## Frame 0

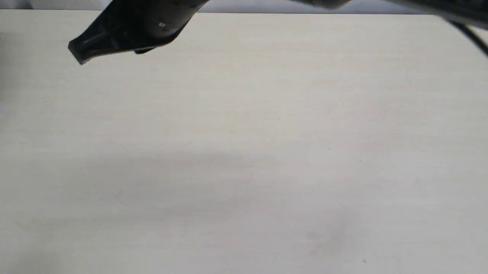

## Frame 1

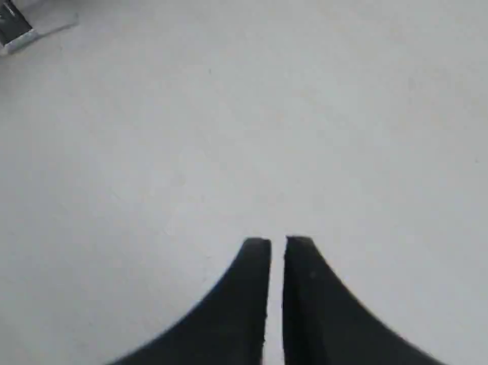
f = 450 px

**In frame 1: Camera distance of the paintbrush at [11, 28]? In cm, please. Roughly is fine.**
39 centimetres

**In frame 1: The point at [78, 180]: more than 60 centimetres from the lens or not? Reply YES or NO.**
NO

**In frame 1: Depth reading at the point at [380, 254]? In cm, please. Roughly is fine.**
33 centimetres

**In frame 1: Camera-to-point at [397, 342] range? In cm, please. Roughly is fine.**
7 centimetres

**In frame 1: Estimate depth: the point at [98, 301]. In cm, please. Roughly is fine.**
32 centimetres

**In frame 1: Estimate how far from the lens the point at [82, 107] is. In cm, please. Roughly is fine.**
38 centimetres

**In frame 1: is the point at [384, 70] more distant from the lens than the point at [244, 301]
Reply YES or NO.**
YES

